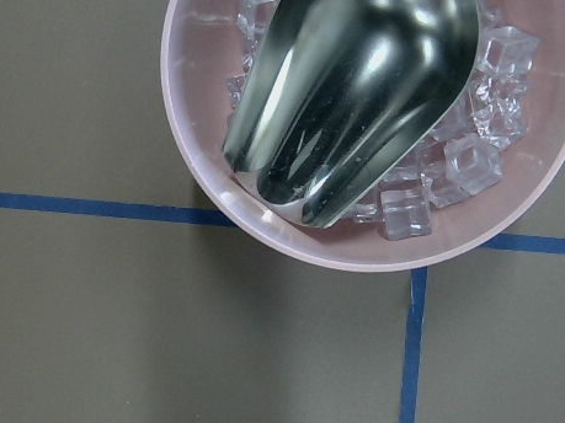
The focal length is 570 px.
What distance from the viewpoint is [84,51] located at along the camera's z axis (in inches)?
14.90

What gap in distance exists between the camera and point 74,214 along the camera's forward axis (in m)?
0.377

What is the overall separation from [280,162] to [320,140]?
0.024 m

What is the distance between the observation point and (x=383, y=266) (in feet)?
0.869

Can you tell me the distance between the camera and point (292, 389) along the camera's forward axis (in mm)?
363

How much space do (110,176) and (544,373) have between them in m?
0.304

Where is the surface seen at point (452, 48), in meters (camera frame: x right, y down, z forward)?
(0.080, -0.077, 0.268)

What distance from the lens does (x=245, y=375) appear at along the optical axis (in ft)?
1.198

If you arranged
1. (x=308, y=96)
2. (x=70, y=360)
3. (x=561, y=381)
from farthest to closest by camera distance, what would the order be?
(x=70, y=360) > (x=561, y=381) > (x=308, y=96)

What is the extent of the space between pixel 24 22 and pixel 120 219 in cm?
14.6

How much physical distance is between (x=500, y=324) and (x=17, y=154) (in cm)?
33.1

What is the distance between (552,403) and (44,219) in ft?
1.134

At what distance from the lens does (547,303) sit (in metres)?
0.351

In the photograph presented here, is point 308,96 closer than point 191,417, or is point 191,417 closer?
point 308,96

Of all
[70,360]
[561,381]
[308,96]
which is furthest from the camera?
[70,360]

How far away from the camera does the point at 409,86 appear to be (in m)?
0.279

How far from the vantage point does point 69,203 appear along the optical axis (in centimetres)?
37.7

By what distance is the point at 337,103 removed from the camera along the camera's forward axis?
29.0 centimetres

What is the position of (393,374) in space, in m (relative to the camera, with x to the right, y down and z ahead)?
(0.070, 0.104, 0.358)

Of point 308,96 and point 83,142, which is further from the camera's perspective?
point 83,142

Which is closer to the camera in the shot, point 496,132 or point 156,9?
point 496,132

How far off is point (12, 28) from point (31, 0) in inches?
0.88

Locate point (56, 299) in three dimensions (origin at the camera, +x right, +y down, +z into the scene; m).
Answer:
(-0.149, 0.058, 0.376)
